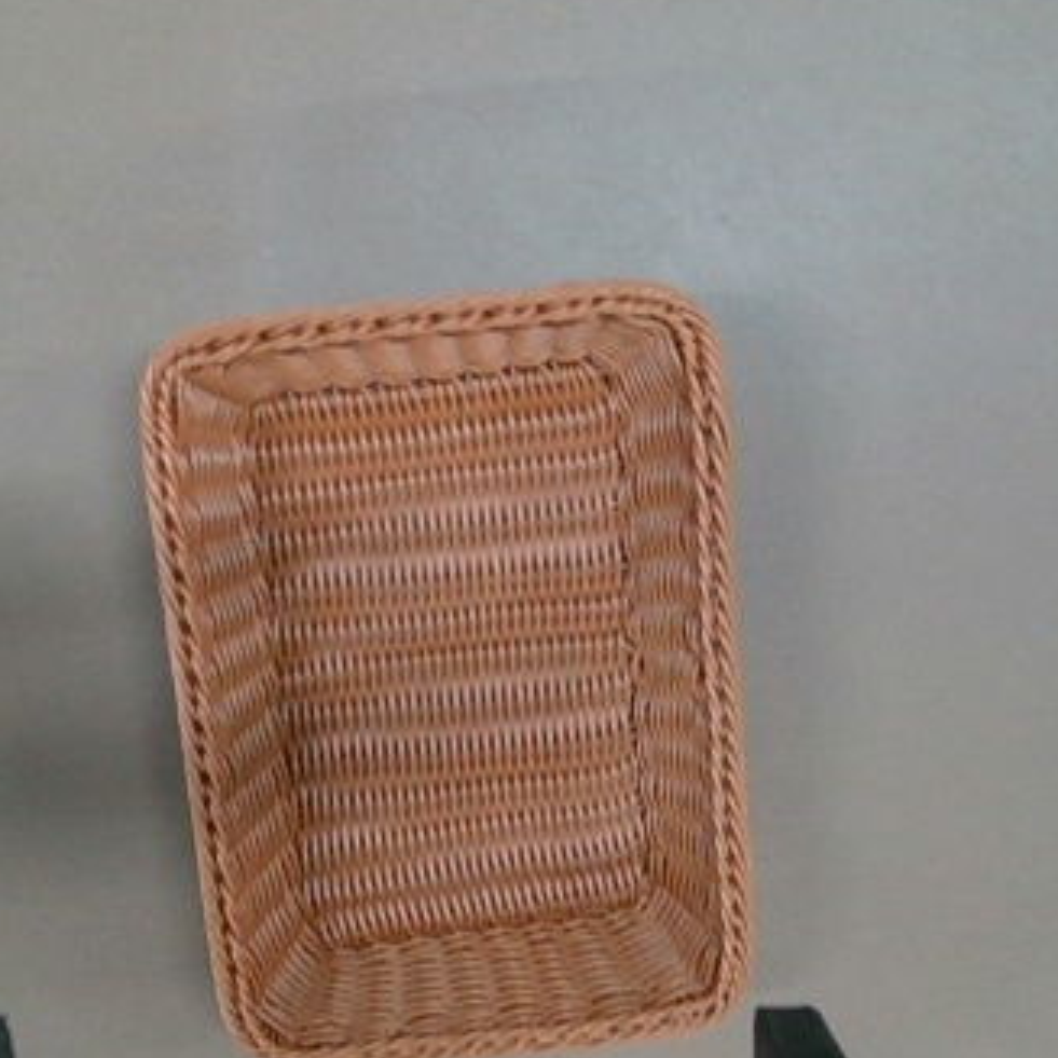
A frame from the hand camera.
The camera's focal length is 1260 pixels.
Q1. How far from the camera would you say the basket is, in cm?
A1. 59.4 centimetres

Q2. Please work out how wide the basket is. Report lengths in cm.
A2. 24.3 centimetres

